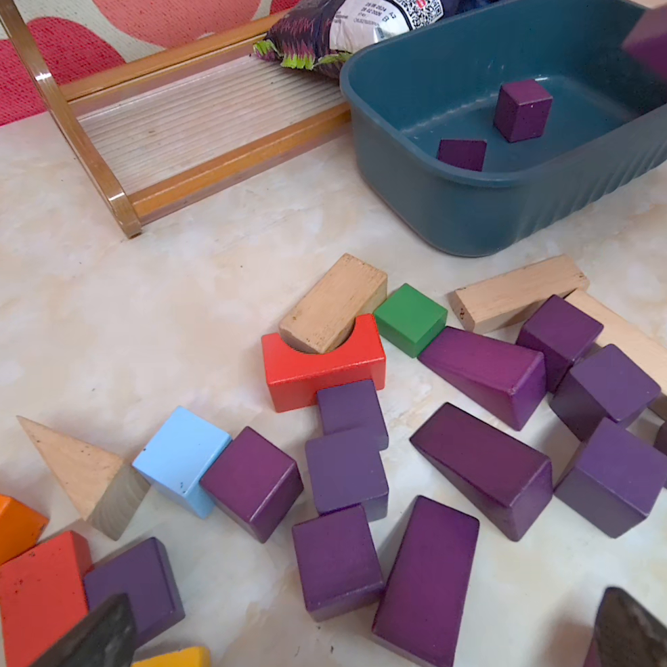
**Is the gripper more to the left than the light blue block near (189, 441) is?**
No

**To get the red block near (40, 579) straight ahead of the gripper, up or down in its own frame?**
down

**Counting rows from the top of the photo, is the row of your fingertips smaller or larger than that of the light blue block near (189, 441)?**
Larger

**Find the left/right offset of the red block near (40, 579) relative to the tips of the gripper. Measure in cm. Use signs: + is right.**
-12.5

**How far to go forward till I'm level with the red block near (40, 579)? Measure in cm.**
5.9

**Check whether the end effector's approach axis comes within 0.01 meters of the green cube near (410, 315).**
No

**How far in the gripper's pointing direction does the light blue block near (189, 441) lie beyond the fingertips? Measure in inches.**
3.7

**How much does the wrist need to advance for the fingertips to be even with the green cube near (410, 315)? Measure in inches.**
6.6

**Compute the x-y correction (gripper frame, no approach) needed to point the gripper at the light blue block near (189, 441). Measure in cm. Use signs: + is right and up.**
[-7.3, -3.2]

